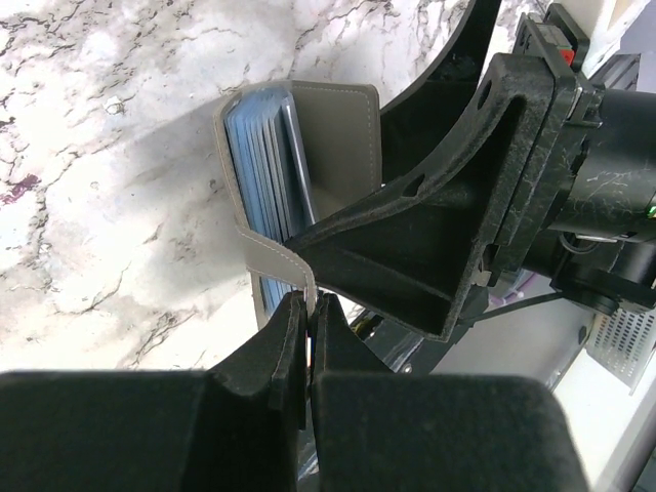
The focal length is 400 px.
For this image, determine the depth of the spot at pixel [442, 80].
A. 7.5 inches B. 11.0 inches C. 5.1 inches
A.
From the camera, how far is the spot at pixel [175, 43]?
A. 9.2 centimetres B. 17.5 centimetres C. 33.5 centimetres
B.
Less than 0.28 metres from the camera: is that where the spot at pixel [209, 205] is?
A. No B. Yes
B.
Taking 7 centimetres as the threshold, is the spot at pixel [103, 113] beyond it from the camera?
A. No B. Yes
B.
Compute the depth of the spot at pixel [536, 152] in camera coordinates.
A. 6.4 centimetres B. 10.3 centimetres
B.
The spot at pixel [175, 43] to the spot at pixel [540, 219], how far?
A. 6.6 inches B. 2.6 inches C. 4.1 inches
A.
